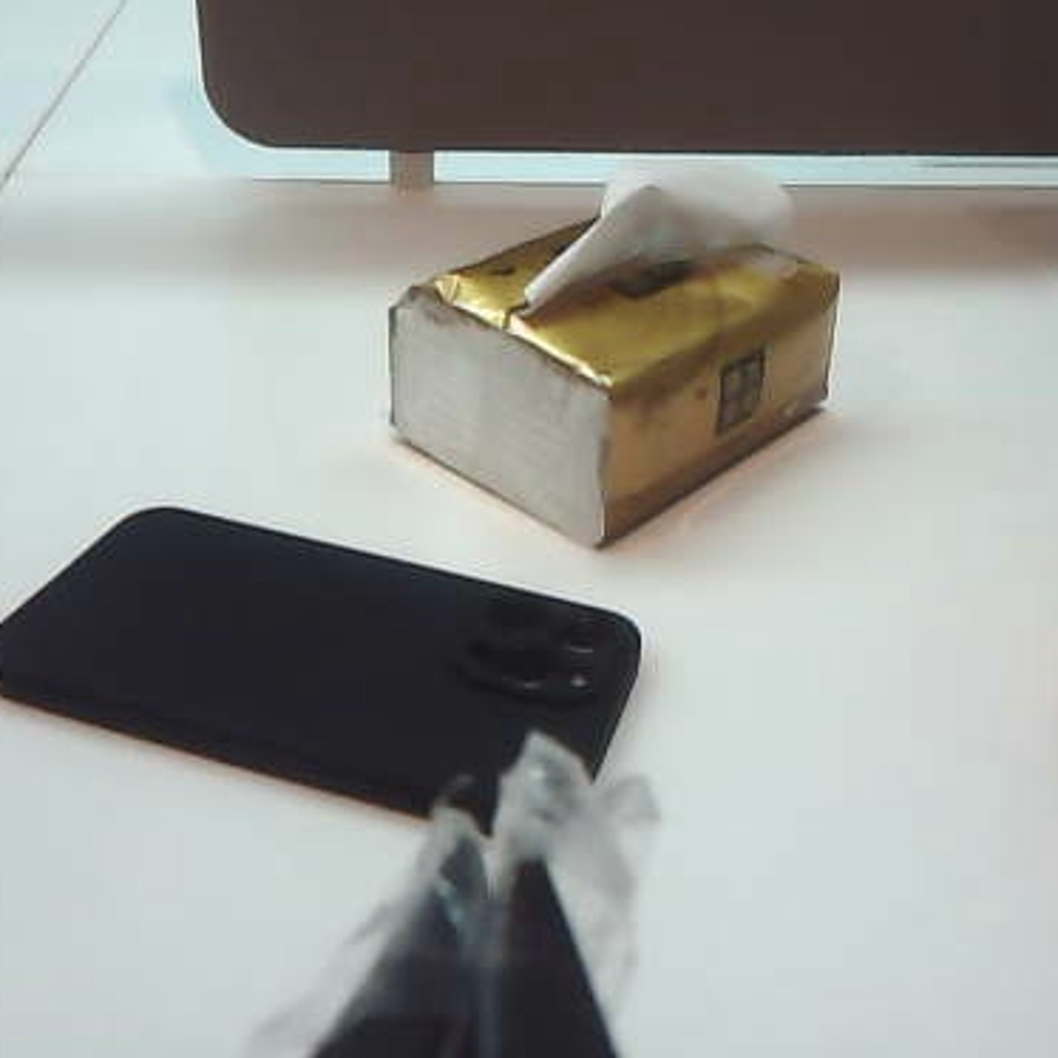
Please tell me whether the tissue pack or the phone at x=350, y=673 is farther from the camera. Answer: The tissue pack is further away.
What is the real-world size of the phone at x=350, y=673 at its longest? Answer: I make the phone at x=350, y=673 about 16 centimeters.
How wide does the tissue pack measure? Answer: About 10 centimeters across.
